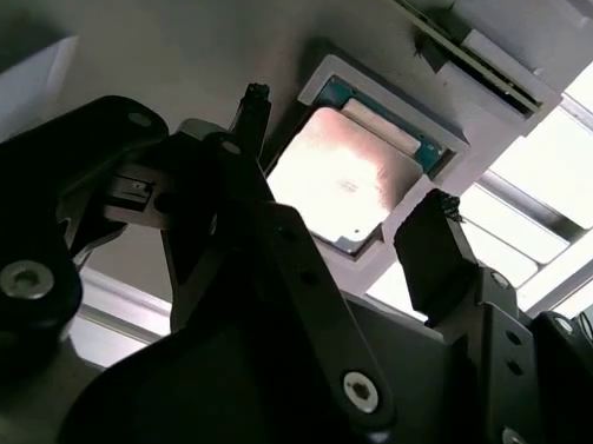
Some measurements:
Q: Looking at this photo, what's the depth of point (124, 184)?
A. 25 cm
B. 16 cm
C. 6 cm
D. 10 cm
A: D. 10 cm
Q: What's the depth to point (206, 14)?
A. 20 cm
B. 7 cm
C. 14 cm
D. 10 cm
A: C. 14 cm
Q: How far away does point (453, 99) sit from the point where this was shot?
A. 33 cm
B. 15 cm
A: B. 15 cm
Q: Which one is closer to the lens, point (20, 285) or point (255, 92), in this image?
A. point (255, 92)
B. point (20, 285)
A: B. point (20, 285)
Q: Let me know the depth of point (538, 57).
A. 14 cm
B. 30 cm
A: A. 14 cm
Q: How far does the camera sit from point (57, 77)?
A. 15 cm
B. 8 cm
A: A. 15 cm
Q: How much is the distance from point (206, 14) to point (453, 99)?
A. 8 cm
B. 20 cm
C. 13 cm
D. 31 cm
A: A. 8 cm
